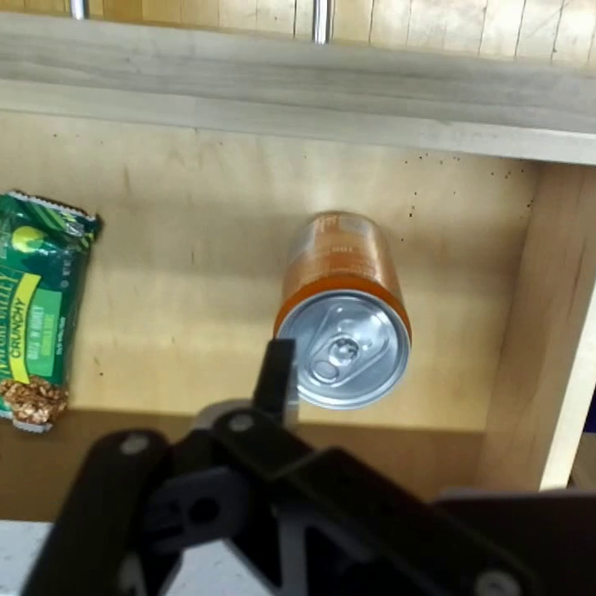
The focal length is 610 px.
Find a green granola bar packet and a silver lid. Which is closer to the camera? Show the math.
Green granola bar packet: pixel (48, 230), depth: about 31.1 cm
Silver lid: pixel (346, 328), depth: about 24.3 cm
Compare the depths: 24.3 < 31.1
Closer to the camera: silver lid
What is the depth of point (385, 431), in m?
0.380
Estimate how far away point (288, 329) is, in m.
0.244
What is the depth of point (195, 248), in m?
0.332
